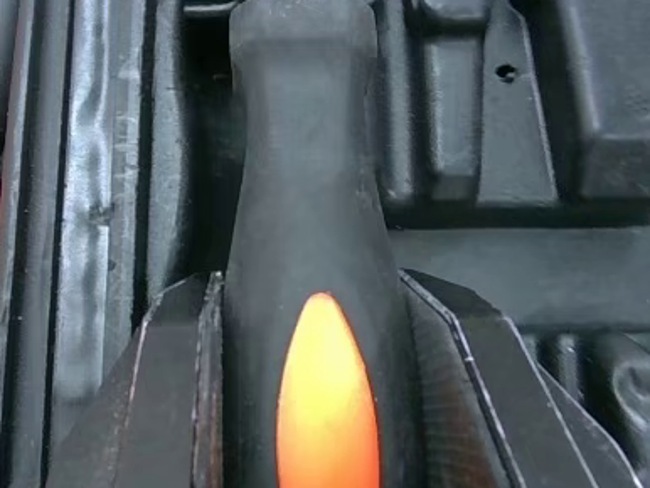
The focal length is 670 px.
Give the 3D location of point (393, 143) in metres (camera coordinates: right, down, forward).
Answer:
(0.011, -0.016, 0.108)

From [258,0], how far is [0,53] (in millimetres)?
42

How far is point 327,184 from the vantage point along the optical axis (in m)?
0.08

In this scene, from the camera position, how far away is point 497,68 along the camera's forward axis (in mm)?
114

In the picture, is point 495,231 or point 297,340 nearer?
point 297,340

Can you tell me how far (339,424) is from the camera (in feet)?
0.23

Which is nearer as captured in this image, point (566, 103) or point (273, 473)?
point (273, 473)

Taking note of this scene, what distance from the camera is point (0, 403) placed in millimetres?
83

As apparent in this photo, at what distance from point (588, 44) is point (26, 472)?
10.1 centimetres

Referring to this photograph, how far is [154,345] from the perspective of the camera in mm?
71

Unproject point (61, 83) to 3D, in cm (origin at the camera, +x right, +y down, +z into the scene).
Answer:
(-3.9, -2.4, 9.5)

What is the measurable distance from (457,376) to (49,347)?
5.3 centimetres

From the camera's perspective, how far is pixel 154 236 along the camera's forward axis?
9.4 centimetres

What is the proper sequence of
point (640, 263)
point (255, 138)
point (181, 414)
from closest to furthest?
point (181, 414) < point (255, 138) < point (640, 263)

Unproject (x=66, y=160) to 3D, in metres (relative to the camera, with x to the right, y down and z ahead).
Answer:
(-0.037, -0.012, 0.092)

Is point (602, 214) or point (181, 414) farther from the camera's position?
point (602, 214)

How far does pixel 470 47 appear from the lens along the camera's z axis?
0.11 m

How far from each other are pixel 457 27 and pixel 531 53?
0.051 feet

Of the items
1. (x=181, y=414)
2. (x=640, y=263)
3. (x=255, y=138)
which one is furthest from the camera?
(x=640, y=263)

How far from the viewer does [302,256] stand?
7.7 centimetres

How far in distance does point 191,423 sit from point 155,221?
40mm

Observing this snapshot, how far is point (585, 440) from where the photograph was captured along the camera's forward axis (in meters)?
0.06
